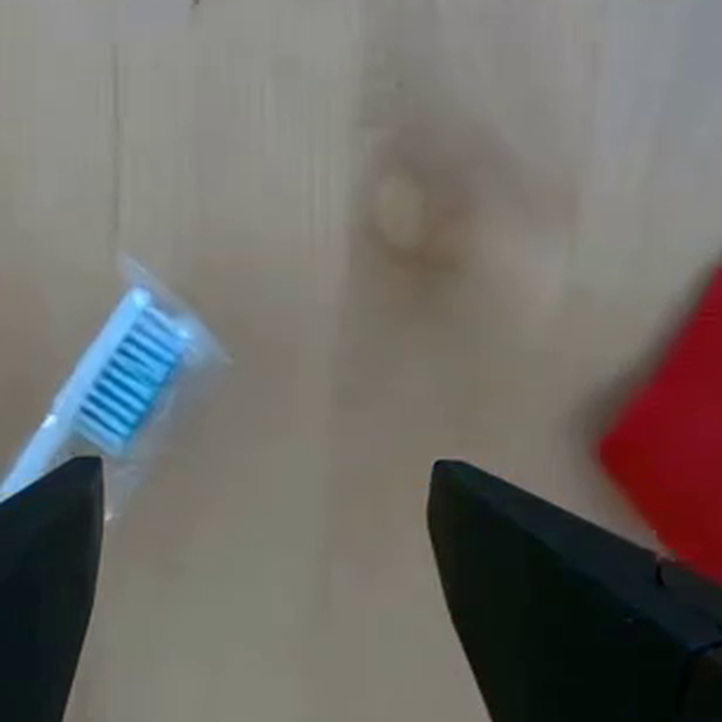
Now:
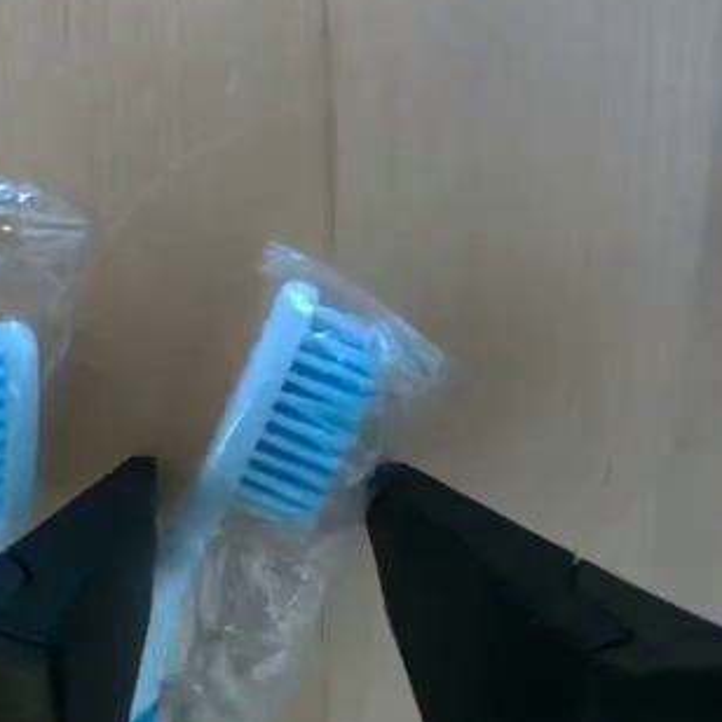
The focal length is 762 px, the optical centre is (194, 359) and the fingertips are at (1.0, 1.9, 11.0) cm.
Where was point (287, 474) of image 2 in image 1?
[113, 410]
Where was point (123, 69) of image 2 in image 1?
out of view
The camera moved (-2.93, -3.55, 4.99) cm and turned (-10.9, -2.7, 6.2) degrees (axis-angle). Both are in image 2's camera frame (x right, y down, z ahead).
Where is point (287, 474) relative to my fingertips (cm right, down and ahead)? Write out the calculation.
In image 1: (113, 410)
Lens distortion: small
Corrected for the turn = (113, 410) rotated by (10.9, 2.7, -6.2) degrees = (147, 271)
Parallax in y = 271 − 474 = -203 px
Pixels from centre = 271 − 359 = -88 px
Depth = (focal length × move down − pixels from centre × move ahead) ÷ parallax = (762 × (-3.55) − (-88) × 4.99) ÷ (-203) = (-2705.1 − (-439.12)) ÷ (-203) = -2265.98 ÷ (-203) = 11.2 cm
Right of the camera = (x − centre x) × depth ÷ focal length = (287 − 194) × 11.2 ÷ 762 = 1.4 cm
Down from the camera = (y − centre y) × depth ÷ focal length = (474 − 359) × 11.2 ÷ 762 = 1.7 cm
From the fingertips = (right, down, depth) − fingertips = (1.4, 1.7, 11.2) − (1.0, 1.9, 11.0) = (0.4, -0.2, 0.2) cm
Is that point where the fingertips would close? yes
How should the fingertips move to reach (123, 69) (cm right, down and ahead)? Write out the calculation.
In image 1: out of view, so can't triangulate
Estimated depth ≈ 9.1 cm
Right of the camera = (x − centre x) × depth ÷ focal length = (123 − 194) × 9.1 ÷ 762 = -0.8 cm
Down from the camera = (y − centre y) × depth ÷ focal length = (69 − 359) × 9.1 ÷ 762 = -3.5 cm
From the fingertips = (right, down, depth) − fingertips = (-0.8, -3.5, 9.1) − (1.0, 1.9, 11.0) = (-1.8, -5.4, -1.9) cm
Is that point where the fingertips would close? no
